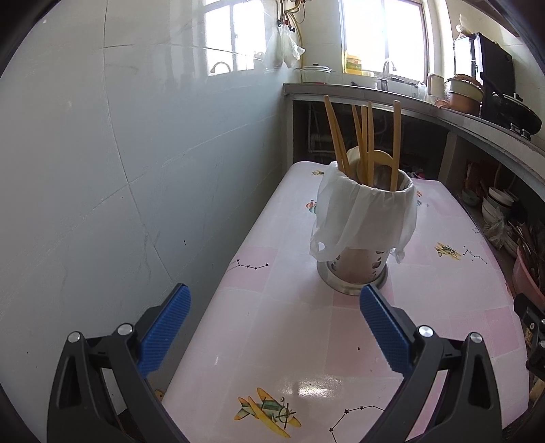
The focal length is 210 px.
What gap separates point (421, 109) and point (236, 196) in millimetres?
1138

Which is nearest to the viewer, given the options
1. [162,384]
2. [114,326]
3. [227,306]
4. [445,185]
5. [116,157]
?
[227,306]

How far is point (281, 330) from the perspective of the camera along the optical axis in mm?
245

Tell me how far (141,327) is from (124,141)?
0.405m

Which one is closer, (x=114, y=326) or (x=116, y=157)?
(x=116, y=157)

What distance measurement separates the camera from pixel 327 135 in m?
1.601

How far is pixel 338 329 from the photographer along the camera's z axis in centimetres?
24.0

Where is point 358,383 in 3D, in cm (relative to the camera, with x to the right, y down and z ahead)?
(9.8, 17.6, 17.8)

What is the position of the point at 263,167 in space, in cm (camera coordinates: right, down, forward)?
(-4.7, -31.2, 102.4)

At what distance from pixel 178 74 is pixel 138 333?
22.02 inches

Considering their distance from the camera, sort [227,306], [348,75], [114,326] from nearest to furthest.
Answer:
1. [227,306]
2. [114,326]
3. [348,75]

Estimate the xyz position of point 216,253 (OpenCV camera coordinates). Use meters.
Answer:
(-0.207, 0.087, 0.743)

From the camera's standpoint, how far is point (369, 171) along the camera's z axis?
0.782 ft

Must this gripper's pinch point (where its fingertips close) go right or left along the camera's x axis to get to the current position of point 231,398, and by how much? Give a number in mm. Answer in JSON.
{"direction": "left", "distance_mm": 45}

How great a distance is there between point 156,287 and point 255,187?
653mm

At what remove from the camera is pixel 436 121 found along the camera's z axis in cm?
81.6

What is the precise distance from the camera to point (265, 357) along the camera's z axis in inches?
8.51

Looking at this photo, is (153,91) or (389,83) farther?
(389,83)

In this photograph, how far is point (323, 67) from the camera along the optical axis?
1.109 meters

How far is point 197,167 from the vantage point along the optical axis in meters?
0.561

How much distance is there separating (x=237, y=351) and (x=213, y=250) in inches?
21.05

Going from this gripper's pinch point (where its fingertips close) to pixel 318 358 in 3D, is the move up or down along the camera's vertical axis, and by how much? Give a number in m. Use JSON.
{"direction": "down", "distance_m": 0.118}

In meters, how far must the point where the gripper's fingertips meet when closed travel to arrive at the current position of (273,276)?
0.191

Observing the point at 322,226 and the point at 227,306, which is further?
the point at 227,306

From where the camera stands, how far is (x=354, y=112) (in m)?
0.231

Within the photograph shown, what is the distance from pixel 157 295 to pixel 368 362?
507 mm

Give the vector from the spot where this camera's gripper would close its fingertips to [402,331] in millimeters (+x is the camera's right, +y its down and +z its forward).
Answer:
(52, 6, -65)
